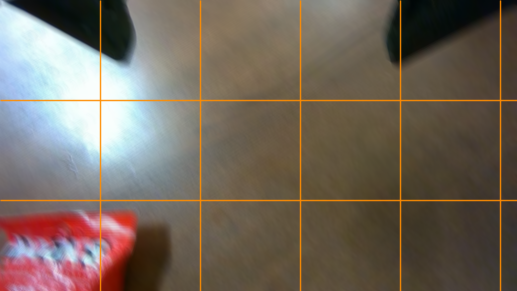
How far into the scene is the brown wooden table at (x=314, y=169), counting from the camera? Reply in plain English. 237 mm.
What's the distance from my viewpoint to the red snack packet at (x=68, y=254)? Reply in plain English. I'd say 196 mm.
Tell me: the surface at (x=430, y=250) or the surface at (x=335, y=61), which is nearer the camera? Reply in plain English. It looks like the surface at (x=430, y=250) is nearer.
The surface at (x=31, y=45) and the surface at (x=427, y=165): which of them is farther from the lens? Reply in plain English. The surface at (x=31, y=45) is further away.
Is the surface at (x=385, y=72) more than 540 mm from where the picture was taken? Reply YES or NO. NO
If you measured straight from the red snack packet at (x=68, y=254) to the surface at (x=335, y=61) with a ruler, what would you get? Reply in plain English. 284 mm or so.
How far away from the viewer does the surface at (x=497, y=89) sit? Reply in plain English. Depth: 252 mm.
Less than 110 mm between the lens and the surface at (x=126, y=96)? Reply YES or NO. NO
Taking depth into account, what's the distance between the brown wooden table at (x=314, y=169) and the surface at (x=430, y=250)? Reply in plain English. They're about 117 mm apart.
